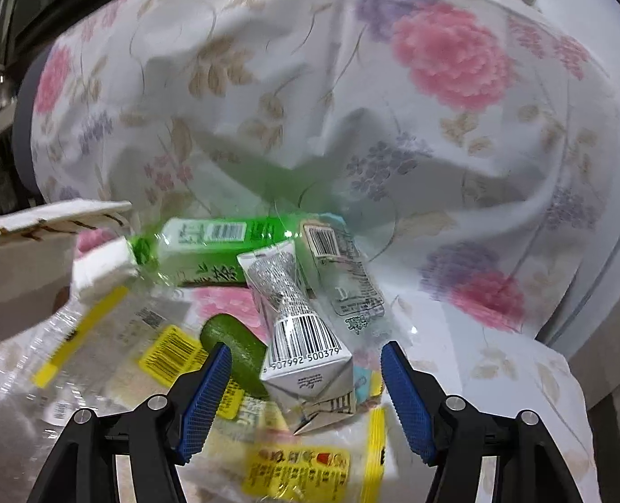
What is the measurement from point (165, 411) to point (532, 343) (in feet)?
1.010

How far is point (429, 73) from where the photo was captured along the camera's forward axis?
177mm

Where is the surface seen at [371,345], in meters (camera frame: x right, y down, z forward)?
(0.049, 0.073, 0.206)

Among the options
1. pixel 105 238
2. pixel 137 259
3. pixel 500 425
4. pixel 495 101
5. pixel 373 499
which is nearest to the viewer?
pixel 500 425

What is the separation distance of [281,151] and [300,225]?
0.070 m

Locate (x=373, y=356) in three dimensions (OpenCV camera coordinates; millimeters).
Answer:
(49, 80, 199)

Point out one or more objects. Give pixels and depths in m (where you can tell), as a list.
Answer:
- crushed milk carton [302,330]: 0.116 m
- green tea bottle [212,244]: 0.226 m
- green cylinder [235,346]

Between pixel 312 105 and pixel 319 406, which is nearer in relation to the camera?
pixel 319 406

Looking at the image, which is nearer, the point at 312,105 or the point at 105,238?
the point at 312,105

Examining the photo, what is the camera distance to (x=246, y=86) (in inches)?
7.80

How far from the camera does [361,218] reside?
252 millimetres

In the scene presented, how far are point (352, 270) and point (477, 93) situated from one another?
188mm

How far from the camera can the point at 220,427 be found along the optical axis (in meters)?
0.138

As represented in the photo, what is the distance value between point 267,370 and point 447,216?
0.203 m

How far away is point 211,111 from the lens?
210 millimetres

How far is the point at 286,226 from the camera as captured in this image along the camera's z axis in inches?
8.69

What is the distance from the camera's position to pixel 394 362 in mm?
98

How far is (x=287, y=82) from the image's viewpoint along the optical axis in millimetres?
196
